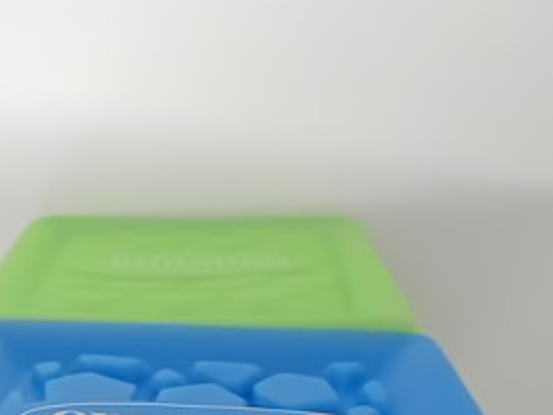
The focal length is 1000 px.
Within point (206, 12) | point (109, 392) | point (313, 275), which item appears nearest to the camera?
point (109, 392)

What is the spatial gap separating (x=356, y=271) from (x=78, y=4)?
0.198 ft

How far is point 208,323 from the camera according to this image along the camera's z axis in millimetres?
114

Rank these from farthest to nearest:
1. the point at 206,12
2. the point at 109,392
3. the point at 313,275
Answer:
the point at 206,12, the point at 313,275, the point at 109,392

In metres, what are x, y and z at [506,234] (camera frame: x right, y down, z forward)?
(0.037, 0.005, 0.167)

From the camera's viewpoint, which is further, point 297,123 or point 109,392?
point 297,123

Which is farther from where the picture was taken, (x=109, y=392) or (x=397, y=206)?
(x=397, y=206)

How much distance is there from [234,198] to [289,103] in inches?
0.68

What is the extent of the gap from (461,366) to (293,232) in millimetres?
41

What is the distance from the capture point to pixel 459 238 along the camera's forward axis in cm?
16.6

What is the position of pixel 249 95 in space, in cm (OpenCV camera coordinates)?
(-0.4, -1.7, 16.0)

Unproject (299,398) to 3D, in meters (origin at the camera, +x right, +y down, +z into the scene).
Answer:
(0.002, 0.018, 0.096)

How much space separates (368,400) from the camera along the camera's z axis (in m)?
0.096

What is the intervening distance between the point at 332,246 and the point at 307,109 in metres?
0.025

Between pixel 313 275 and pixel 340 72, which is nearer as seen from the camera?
pixel 313 275

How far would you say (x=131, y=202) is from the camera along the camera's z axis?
16.2 cm

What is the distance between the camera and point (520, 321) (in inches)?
6.69

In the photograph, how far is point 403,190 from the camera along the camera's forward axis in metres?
0.164

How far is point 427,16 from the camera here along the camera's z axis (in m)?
0.159

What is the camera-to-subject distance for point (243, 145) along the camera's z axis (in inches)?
6.35

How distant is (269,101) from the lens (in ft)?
0.525

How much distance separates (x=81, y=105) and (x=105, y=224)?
0.019 metres
